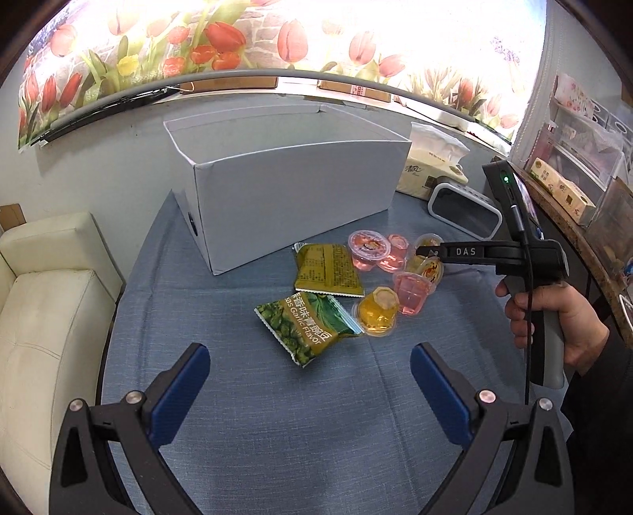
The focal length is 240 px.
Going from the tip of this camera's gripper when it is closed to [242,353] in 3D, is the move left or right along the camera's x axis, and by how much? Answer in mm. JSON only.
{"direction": "left", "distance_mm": 58}

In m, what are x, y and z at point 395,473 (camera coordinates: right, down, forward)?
(0.065, 0.156, 0.134)

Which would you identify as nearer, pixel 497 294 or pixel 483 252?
pixel 483 252

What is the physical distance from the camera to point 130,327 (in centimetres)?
18.1

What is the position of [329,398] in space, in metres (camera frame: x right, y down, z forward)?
(0.013, 0.099, 0.175)

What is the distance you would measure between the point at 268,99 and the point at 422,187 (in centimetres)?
36.1

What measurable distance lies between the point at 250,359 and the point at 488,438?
178 mm

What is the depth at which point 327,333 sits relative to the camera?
192 millimetres

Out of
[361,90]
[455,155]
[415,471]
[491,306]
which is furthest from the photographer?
[361,90]

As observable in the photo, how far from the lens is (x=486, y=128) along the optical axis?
1.670 feet

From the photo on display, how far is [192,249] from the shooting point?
25.7 cm

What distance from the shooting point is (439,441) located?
15.3 centimetres

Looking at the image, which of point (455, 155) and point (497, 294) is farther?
point (455, 155)

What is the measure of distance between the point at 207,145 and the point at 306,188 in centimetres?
20.6

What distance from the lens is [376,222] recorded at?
343mm

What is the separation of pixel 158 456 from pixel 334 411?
151 millimetres

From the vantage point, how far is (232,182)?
0.177 m

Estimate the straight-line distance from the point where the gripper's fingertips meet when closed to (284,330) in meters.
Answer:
0.068

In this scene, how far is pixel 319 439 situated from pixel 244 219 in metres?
0.195

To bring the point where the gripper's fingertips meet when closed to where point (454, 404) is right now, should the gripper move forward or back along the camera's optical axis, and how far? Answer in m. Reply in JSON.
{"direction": "back", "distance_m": 0.065}

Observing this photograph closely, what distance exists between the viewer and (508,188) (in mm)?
159

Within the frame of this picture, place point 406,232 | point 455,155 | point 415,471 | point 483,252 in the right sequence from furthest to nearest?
point 455,155
point 406,232
point 483,252
point 415,471

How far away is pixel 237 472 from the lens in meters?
0.125

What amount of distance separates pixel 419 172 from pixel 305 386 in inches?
15.34

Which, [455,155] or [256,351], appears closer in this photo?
[256,351]

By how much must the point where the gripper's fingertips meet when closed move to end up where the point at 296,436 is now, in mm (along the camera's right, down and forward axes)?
(-12, 86, 20)

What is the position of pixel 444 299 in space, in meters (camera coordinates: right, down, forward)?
(0.158, 0.031, 0.261)
